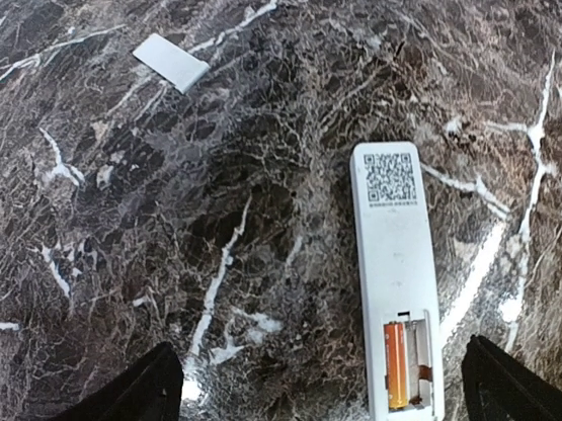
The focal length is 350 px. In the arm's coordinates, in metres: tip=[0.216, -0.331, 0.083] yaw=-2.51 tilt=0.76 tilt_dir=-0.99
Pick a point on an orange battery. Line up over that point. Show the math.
Orange battery: at (395, 330)
Going straight down, the gripper lands at: (316, 335)
Offset right in the picture ≈ 0.038 m
Offset up in the picture ≈ 0.002 m
Picture right, in the arm's axes = (cos(yaw), sin(yaw)) = (cos(-2.51), sin(-2.51)) = (-0.807, -0.590)
Picture up, in the arm's axes = (-sin(yaw), cos(yaw)) = (0.590, -0.807)
Move = offset right × picture right + offset up × picture up = 0.038 × (-0.807, -0.590) + 0.002 × (0.590, -0.807) = (-0.029, -0.024) m
Target = tip + move = (0.216, -0.331) + (-0.029, -0.024) = (0.187, -0.355) m
Distance to move = √((-0.029)² + (-0.024)²) = 0.038 m
Lined up already (within 0.02 m)? 0.038 ≥ 0.02, so no
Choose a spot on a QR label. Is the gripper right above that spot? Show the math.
QR label: at (390, 172)
Going straight down, the gripper lands at: (316, 335)
Offset right in the picture ≈ 0.039 m
Offset up in the picture ≈ 0.082 m
Picture right, in the arm's axes = (cos(yaw), sin(yaw)) = (cos(-2.51), sin(-2.51)) = (-0.807, -0.590)
Picture up, in the arm's axes = (-sin(yaw), cos(yaw)) = (0.590, -0.807)
Move = offset right × picture right + offset up × picture up = 0.039 × (-0.807, -0.590) + 0.082 × (0.590, -0.807) = (0.017, -0.089) m
Target = tip + move = (0.216, -0.331) + (0.017, -0.089) = (0.233, -0.420) m
Distance to move = √(0.017² + (-0.089)²) = 0.091 m
Lined up (within 0.02 m)? 0.091 ≥ 0.02, so no
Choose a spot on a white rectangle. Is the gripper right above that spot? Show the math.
White rectangle: at (167, 59)
Going straight down, the gripper lands at: (316, 335)
Offset right in the picture ≈ -0.101 m
Offset up in the picture ≈ 0.173 m
Picture right, in the arm's axes = (cos(yaw), sin(yaw)) = (cos(-2.51), sin(-2.51)) = (-0.807, -0.590)
Picture up, in the arm's axes = (-sin(yaw), cos(yaw)) = (0.590, -0.807)
Move = offset right × picture right + offset up × picture up = -0.101 × (-0.807, -0.590) + 0.173 × (0.590, -0.807) = (0.184, -0.080) m
Target = tip + move = (0.216, -0.331) + (0.184, -0.080) = (0.400, -0.411) m
Distance to move = √(0.184² + (-0.080)²) = 0.201 m
Lined up (within 0.02 m)? 0.201 ≥ 0.02, so no
